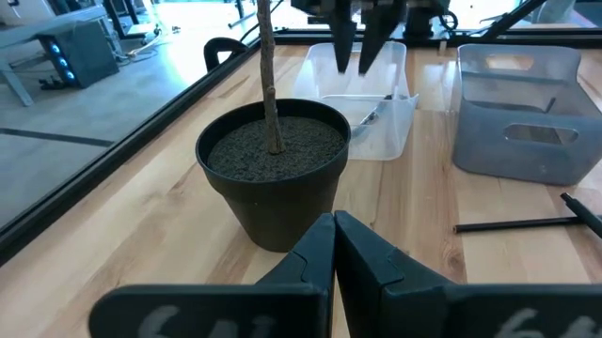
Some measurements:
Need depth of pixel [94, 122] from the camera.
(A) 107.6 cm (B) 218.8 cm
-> B
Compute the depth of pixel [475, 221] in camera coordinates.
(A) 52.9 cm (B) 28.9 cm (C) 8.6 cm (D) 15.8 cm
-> B
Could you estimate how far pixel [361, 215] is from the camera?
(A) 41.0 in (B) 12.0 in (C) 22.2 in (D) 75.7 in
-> B
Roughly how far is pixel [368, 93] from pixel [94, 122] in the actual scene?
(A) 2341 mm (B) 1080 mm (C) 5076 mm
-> A
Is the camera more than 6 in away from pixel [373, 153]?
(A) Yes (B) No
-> A
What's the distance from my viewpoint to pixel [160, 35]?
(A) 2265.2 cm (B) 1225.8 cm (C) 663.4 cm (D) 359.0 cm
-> D
